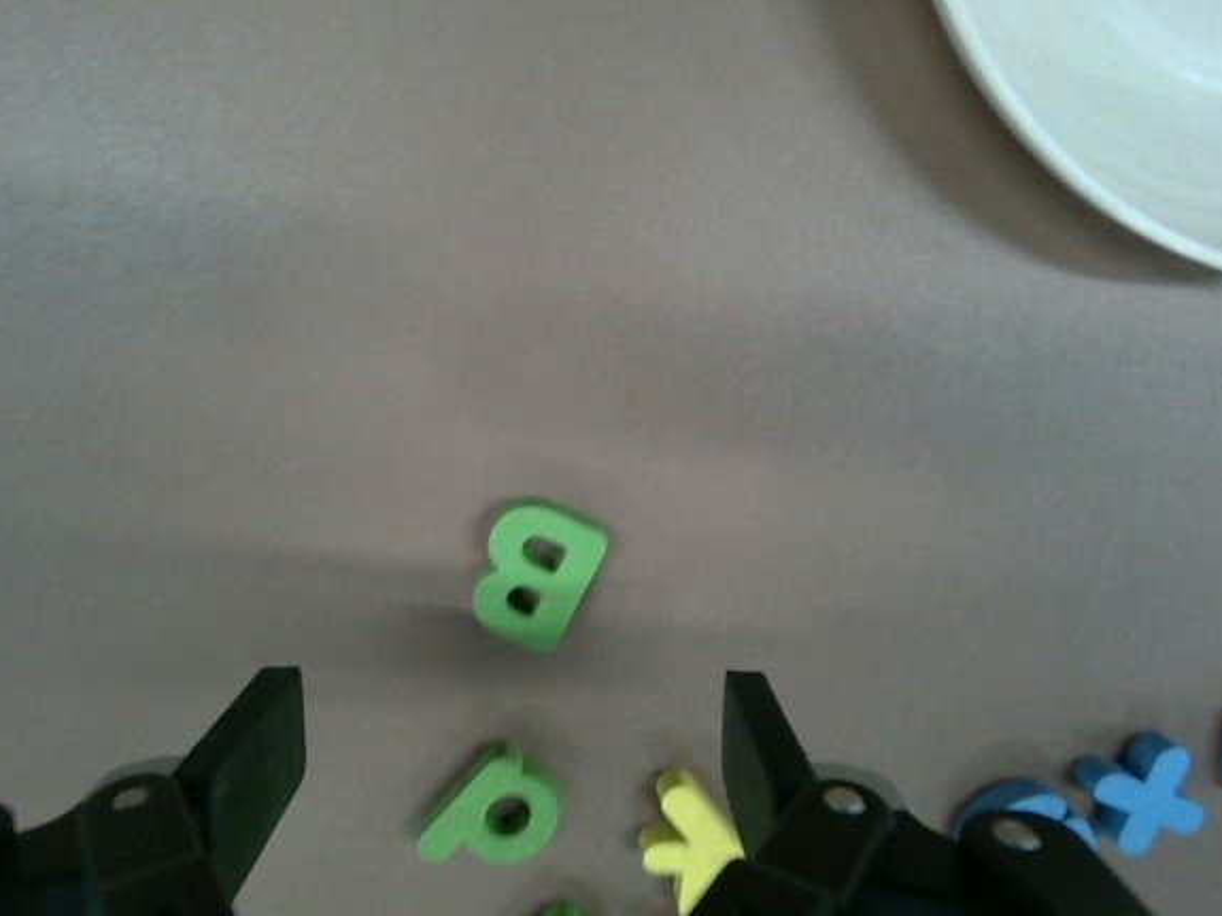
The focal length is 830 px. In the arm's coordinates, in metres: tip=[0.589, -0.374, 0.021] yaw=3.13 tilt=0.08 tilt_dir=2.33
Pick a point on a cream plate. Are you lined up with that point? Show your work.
Cream plate: at (1089, 7)
Going straight down, the gripper lands at: (513, 658)
Error right in the picture ≈ 0.122 m
Error up in the picture ≈ 0.142 m
Picture right, in the arm's axes = (cos(yaw), sin(yaw)) = (cos(3.13), sin(3.13)) = (-1.000, 0.012)
Picture up, in the arm's axes = (-sin(yaw), cos(yaw)) = (-0.012, -1.000)
Move = error right × picture right + error up × picture up = 0.122 × (-1.000, 0.012) + 0.142 × (-0.012, -1.000) = (-0.124, -0.141) m
New position = tip + move = (0.589, -0.374) + (-0.124, -0.141) = (0.465, -0.515) m
Distance to move = √((-0.124)² + (-0.141)²) = 0.188 m
Lined up (within 0.02 m)? 0.188 ≥ 0.02, so no
